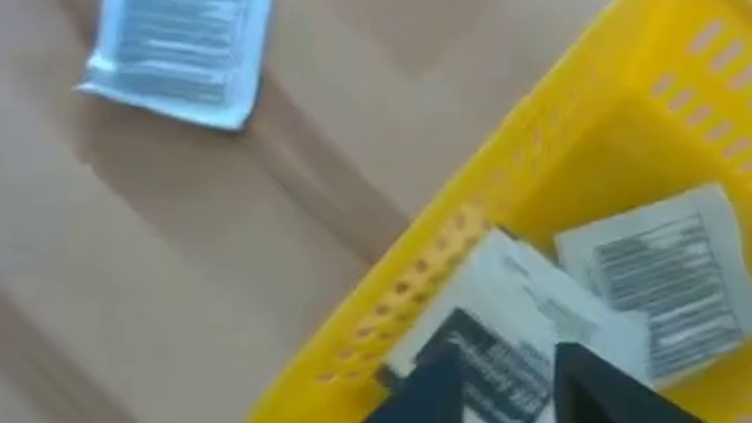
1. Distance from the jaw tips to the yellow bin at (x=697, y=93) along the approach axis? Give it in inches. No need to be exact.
About 3 inches.
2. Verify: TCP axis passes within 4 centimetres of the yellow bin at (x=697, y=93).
No.
